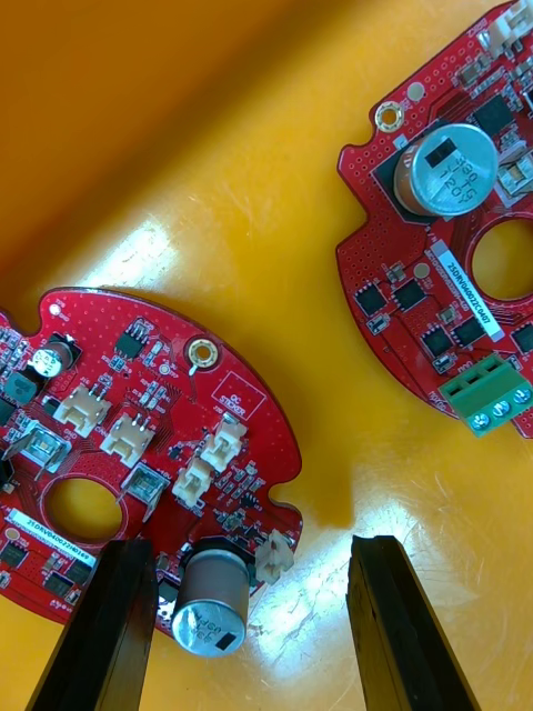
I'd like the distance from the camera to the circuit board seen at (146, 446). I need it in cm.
The depth is 9.5 cm.
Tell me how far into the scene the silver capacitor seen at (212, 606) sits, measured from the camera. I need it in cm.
Close to 8.7 cm.
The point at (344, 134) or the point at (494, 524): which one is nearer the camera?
The closer one is the point at (344, 134).
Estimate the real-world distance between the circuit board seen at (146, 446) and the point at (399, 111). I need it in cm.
approx 9.0 cm
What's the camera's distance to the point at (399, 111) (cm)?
The camera is 9.2 cm from the point at (399, 111).
